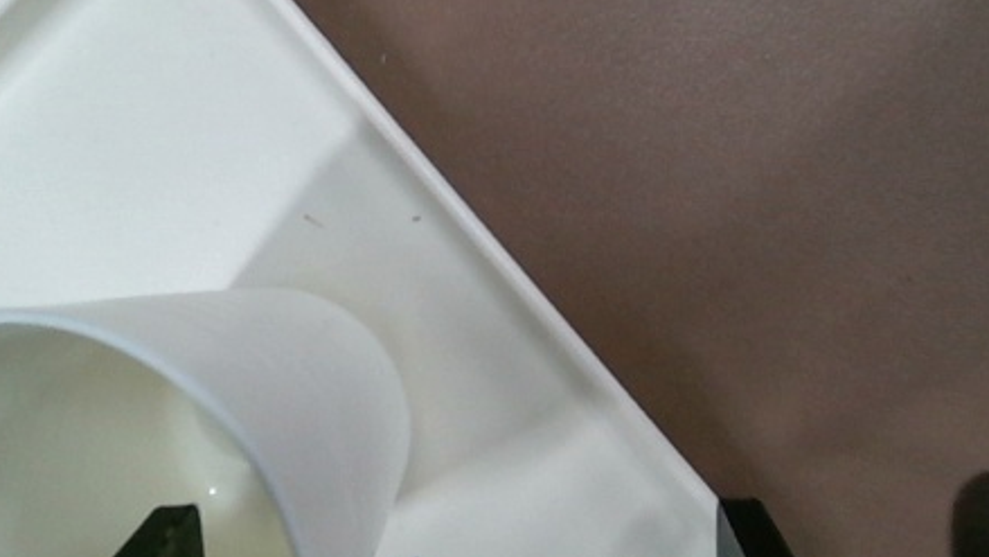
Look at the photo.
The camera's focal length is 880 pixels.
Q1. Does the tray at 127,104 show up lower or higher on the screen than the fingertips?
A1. higher

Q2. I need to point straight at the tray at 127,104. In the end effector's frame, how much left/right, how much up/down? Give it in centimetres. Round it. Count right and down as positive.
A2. [-7, -8]

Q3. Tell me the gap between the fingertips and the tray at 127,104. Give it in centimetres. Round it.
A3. 11

